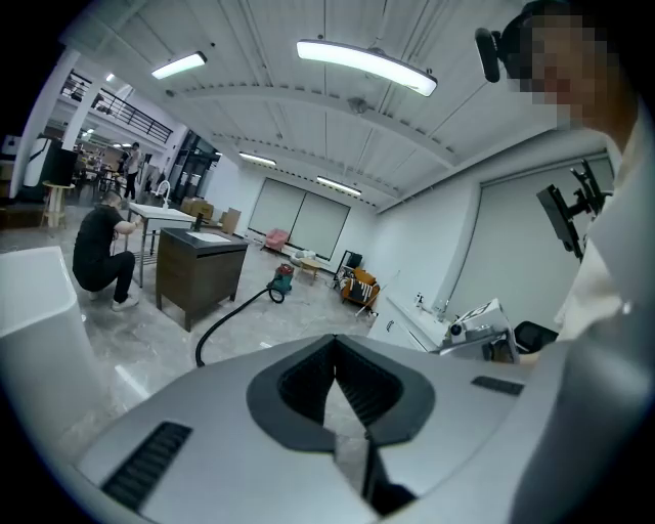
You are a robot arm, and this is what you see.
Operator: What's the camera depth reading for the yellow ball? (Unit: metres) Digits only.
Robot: yellow ball not visible
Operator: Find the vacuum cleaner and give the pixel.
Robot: (281,275)
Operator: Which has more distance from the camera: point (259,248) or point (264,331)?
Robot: point (259,248)
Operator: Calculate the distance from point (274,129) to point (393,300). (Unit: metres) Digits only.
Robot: 3.72
